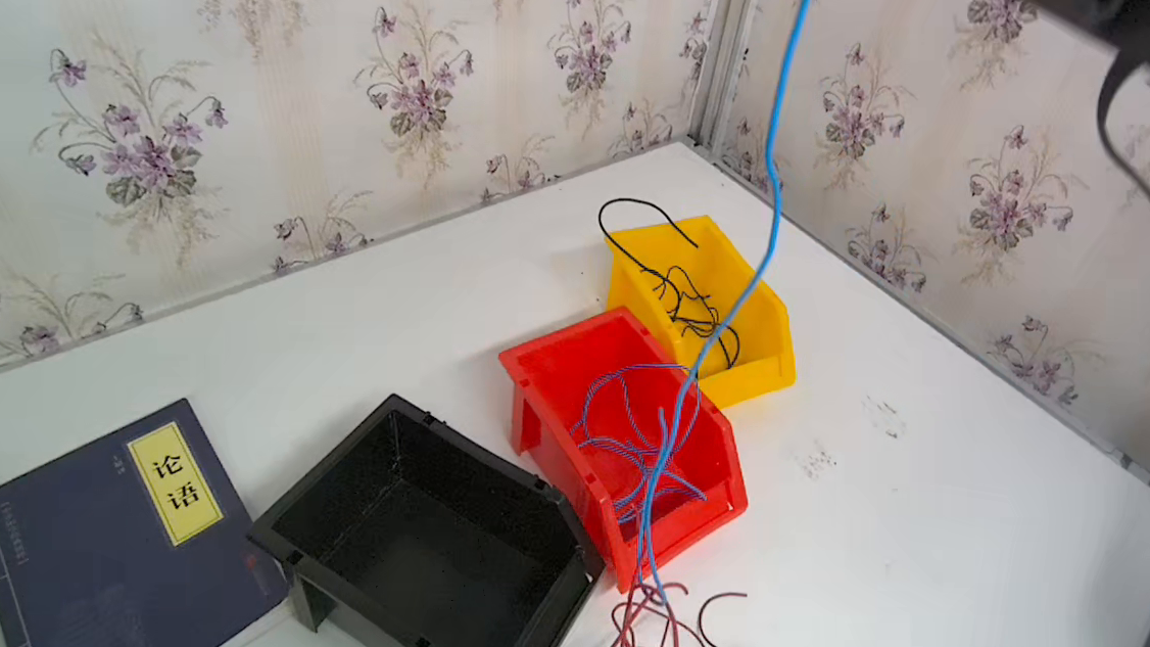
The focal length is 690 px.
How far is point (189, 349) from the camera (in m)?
0.56
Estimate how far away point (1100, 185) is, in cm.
71.0
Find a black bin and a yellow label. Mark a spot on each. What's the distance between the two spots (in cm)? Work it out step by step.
Black bin: at (426, 545), depth ≈ 48.3 cm
Yellow label: at (187, 506), depth ≈ 46.2 cm
Gap in the image plane ≈ 15.7 cm
Depth gap = 48.3 - 46.2 = 2.1 cm
Straight-line distance = sqrt(gap in the image plane^2 + depth gap^2) = sqrt(15.7^2 + 2.1^2) = 15.8 cm
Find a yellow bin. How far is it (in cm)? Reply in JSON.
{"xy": [671, 268], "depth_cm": 69.3}
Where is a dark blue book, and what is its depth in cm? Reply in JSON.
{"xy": [126, 570], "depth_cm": 42.8}
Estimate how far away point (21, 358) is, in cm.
55.1
